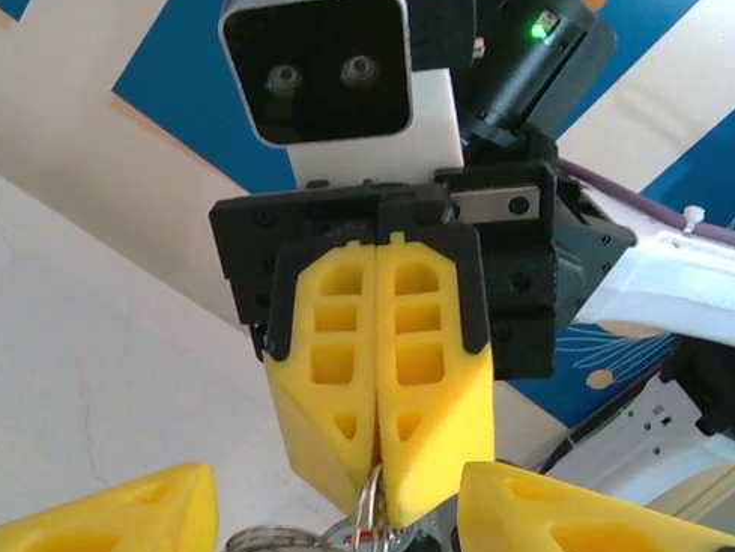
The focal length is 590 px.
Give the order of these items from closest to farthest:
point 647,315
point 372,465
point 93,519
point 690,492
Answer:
1. point 93,519
2. point 372,465
3. point 647,315
4. point 690,492

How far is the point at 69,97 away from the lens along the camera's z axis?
2.053 ft

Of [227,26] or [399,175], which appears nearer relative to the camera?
[227,26]

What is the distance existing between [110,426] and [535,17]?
1.453ft

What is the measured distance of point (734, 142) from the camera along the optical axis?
2.260 feet

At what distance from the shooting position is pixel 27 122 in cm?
63.6

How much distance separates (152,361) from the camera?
1.866 feet

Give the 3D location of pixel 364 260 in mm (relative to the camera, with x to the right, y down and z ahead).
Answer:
(-1, -4, 147)

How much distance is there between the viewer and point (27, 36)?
0.593m

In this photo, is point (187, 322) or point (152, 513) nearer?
point (152, 513)

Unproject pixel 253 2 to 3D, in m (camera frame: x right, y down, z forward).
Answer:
(-0.025, -0.059, 0.126)

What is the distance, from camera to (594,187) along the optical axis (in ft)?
1.076

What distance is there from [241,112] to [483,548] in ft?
2.046

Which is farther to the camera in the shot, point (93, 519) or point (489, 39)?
point (489, 39)

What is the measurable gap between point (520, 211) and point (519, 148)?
82 millimetres

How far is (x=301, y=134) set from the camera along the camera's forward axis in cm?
15.5

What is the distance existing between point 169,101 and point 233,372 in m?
0.306

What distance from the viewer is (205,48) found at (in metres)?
0.610

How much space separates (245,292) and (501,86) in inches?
4.89

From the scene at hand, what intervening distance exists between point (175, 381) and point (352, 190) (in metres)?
0.461

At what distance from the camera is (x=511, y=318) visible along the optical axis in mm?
184

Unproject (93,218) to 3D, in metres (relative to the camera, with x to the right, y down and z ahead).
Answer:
(-0.333, -0.069, 0.695)

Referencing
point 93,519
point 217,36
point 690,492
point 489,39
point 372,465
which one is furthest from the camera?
point 690,492
